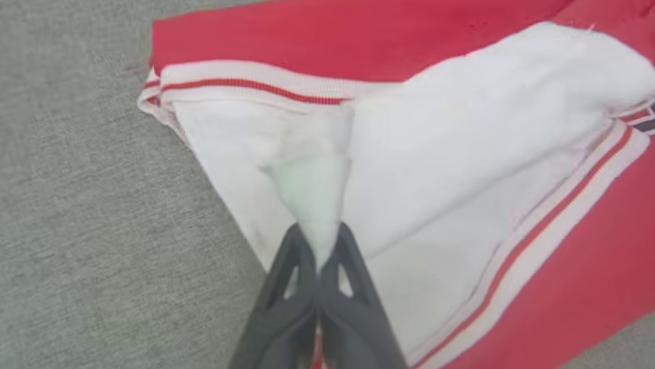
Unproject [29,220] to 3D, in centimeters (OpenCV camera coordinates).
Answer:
(-10.9, 1.3, 17.4)

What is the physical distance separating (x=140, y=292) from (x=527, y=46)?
184 mm

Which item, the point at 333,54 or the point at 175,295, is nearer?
the point at 175,295

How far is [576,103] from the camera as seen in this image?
0.19 metres

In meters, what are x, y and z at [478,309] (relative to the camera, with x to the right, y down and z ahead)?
(0.057, 0.047, 0.176)

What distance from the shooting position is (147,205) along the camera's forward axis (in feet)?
0.59

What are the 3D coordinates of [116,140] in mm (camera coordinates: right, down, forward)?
(-81, -17, 185)

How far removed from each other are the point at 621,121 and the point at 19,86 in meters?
0.25

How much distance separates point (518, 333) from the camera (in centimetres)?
17.8

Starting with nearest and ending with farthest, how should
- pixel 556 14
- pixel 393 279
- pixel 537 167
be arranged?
1. pixel 393 279
2. pixel 537 167
3. pixel 556 14

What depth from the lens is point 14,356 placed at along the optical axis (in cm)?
16.1

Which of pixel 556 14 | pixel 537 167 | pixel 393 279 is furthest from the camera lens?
pixel 556 14

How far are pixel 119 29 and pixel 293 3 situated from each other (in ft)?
0.24

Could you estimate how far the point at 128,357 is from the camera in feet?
0.54

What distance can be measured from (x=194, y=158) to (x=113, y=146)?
31 millimetres

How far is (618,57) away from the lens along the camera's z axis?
0.663ft

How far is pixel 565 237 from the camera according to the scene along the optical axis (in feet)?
0.62

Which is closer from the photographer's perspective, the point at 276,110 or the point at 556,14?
the point at 276,110

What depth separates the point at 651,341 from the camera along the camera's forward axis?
0.634 ft

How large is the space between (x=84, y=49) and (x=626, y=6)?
0.24m

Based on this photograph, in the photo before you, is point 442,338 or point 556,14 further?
point 556,14

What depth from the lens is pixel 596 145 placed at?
7.88 inches

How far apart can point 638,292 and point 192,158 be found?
192 mm
